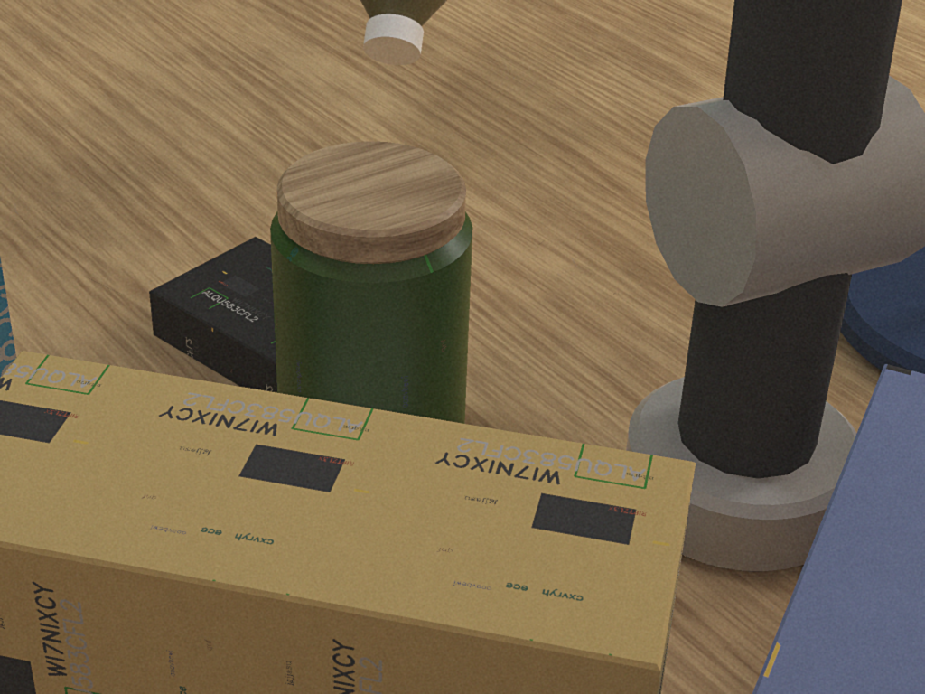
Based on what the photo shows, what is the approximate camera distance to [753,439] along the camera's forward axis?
0.613 m

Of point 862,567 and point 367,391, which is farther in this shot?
point 367,391

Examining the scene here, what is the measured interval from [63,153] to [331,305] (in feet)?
1.165

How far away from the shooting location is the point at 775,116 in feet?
1.764

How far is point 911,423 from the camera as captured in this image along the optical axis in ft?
1.199

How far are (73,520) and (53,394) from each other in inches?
1.66

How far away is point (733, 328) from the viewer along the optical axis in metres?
0.589

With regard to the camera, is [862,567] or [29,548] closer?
[29,548]

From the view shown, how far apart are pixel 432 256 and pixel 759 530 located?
0.165 metres

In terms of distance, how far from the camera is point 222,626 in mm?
299

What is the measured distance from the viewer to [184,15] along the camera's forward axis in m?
1.054

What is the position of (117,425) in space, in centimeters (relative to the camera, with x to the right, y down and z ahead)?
(-7.2, 1.6, 33.1)

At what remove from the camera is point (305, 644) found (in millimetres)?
297

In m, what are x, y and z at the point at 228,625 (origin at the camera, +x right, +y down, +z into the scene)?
(-0.044, 0.053, 0.299)

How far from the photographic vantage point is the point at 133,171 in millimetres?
879

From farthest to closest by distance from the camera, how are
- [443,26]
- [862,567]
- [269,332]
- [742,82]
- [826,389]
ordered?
[443,26]
[269,332]
[826,389]
[742,82]
[862,567]

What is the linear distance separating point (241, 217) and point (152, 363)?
13.7cm

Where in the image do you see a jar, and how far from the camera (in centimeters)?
(373, 279), 59.2 centimeters
